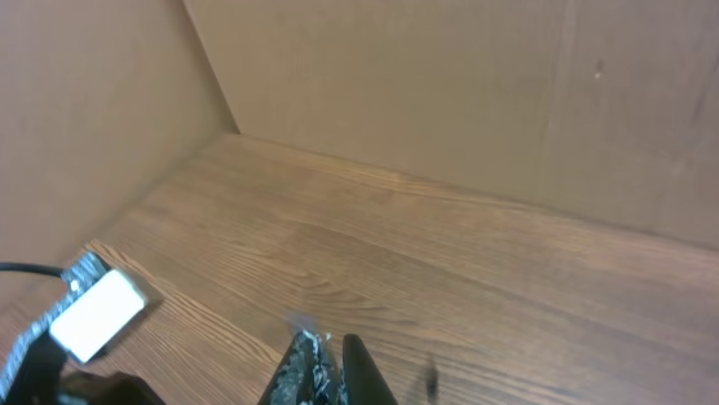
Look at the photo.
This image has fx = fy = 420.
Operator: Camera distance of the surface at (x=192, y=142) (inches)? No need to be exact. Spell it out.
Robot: thirty-eight inches
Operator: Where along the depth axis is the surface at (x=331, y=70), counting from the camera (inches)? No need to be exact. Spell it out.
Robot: twenty-seven inches
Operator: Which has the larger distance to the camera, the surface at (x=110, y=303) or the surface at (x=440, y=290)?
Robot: the surface at (x=440, y=290)
